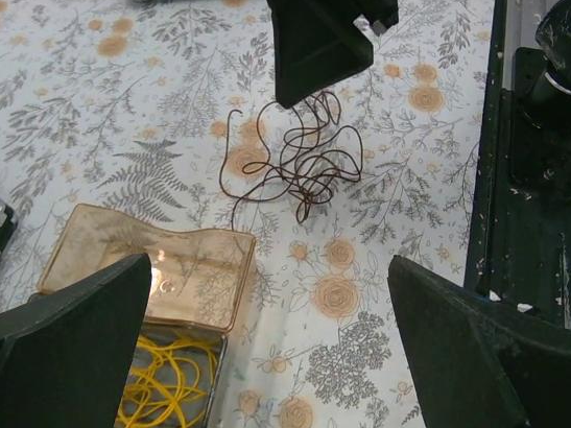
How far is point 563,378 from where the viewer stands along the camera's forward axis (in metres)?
0.062

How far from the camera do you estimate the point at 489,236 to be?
15.71 inches

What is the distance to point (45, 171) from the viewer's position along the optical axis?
17.32 inches

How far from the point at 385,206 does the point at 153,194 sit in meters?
0.238

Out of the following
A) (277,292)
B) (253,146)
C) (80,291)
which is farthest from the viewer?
(253,146)

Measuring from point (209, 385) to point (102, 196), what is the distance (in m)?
0.224

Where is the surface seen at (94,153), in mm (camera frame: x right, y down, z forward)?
(-214, -67, 450)

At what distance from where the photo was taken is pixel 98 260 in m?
0.389

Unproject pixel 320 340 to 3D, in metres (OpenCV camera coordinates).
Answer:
(0.030, 0.109, 0.352)

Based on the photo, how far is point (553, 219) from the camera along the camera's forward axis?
1.320ft

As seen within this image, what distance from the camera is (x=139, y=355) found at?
348 mm

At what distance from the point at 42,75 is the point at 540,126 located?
1.950ft

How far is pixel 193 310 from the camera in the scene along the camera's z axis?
0.366 m

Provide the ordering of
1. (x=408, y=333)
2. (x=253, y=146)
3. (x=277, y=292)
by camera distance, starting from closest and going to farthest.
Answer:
1. (x=408, y=333)
2. (x=277, y=292)
3. (x=253, y=146)

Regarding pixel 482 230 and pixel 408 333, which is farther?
pixel 482 230

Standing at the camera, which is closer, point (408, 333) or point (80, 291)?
point (80, 291)

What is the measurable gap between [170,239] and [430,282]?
0.955 ft

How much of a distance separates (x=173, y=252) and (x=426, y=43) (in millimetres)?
402

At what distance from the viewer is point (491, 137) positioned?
0.450 meters

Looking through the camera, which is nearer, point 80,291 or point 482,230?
point 80,291

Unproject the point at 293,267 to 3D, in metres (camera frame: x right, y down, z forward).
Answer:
(0.008, 0.050, 0.384)

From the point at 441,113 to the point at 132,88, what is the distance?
367 millimetres

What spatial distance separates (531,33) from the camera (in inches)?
20.50
